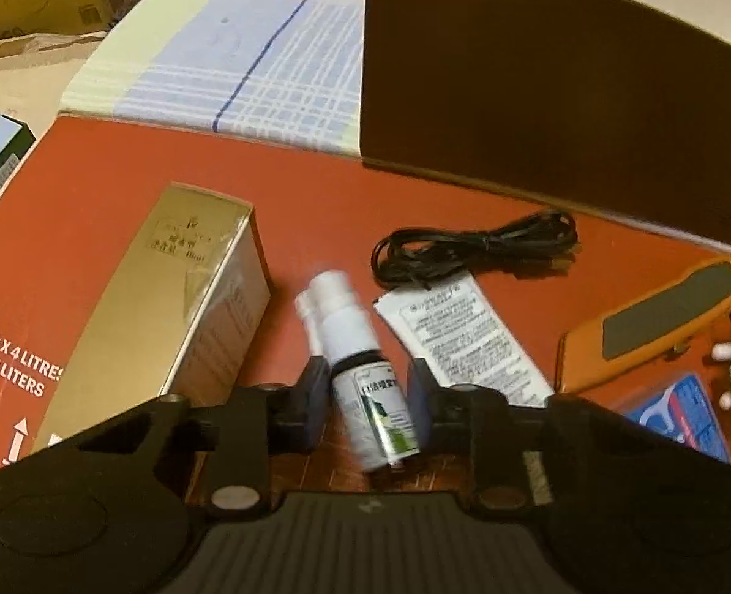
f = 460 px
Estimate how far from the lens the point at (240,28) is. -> Depth: 26.7 cm.
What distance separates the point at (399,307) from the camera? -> About 19.0 cm.
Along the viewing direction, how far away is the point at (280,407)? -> The depth is 10.7 cm.
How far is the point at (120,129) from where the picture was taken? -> About 23.2 cm.
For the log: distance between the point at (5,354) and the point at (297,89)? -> approx 21.5 cm
